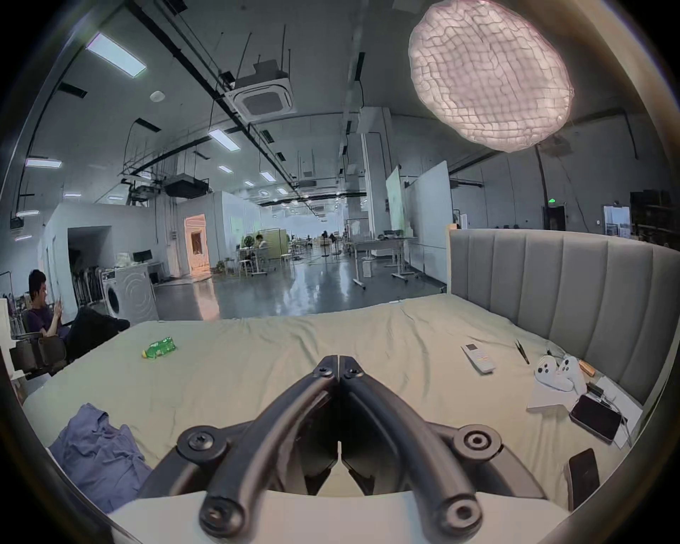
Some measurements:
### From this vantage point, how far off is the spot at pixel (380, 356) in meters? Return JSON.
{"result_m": 0.6}

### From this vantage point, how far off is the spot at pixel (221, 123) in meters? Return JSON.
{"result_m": 3.4}

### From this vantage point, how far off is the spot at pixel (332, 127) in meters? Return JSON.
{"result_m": 5.6}

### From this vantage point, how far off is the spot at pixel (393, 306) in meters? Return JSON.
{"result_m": 1.0}

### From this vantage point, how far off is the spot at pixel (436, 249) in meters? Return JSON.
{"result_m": 2.9}

